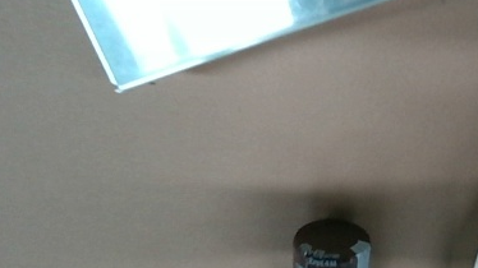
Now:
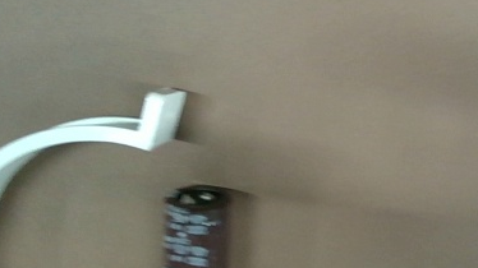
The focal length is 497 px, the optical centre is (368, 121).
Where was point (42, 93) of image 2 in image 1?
out of view
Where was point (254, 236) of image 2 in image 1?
out of view
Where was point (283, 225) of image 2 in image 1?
out of view
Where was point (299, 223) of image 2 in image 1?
out of view
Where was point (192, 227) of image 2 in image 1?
out of view
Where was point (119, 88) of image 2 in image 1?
out of view
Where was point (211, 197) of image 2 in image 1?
out of view
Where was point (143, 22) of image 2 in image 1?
out of view
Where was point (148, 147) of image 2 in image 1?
out of view
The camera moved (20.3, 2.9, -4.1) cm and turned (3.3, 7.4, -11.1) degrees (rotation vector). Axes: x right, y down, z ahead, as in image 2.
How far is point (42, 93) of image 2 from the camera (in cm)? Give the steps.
Same point in image 1: out of view, so can't triangulate
Depth by eye ≈ 23.3 cm
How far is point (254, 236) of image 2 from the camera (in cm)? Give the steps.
Same point in image 1: out of view, so can't triangulate
Depth by eye ≈ 25.3 cm
